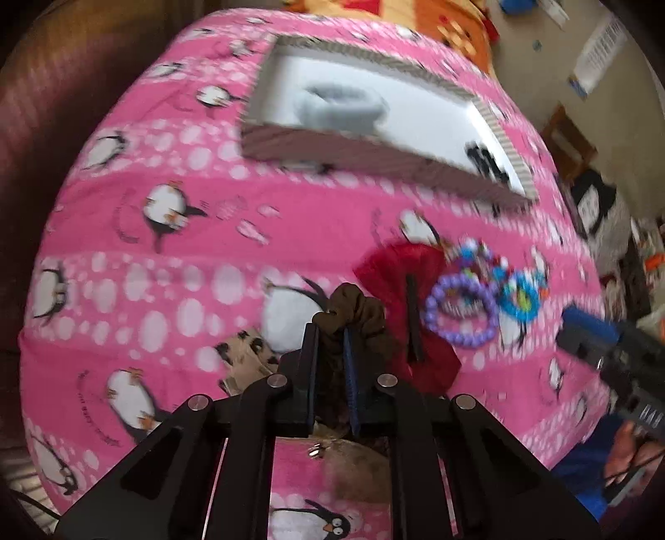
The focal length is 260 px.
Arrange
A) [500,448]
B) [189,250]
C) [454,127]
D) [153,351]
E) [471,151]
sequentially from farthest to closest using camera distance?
[454,127] > [471,151] > [189,250] > [153,351] > [500,448]

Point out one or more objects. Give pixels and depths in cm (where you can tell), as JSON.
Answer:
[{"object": "red bow", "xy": [398, 266], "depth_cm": 15.3}, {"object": "brown scrunchie", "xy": [357, 315], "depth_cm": 12.6}, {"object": "chair", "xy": [570, 137]}, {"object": "tan leopard bow", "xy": [245, 357], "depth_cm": 12.1}, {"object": "pink penguin bedspread", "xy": [166, 258], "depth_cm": 13.8}]

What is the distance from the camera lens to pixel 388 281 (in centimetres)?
15.3

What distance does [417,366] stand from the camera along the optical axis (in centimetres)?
14.0

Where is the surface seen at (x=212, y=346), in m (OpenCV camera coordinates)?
(-0.066, 0.042, 0.130)

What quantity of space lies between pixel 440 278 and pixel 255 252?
12.4cm

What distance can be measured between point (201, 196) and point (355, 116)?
130 millimetres

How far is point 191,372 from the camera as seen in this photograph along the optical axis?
0.12 m

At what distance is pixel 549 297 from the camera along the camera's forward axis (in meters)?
0.22

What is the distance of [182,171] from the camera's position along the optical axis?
161mm

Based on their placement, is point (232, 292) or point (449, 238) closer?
point (232, 292)

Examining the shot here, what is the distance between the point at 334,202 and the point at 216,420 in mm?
160

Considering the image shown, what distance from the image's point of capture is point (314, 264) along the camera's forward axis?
0.535ft

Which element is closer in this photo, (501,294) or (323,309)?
(323,309)

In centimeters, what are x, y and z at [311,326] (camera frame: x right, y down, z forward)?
(-0.8, 2.5, 11.5)

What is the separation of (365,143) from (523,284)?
195 mm

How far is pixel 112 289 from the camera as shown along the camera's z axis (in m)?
0.12

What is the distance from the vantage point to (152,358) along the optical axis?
0.12 m
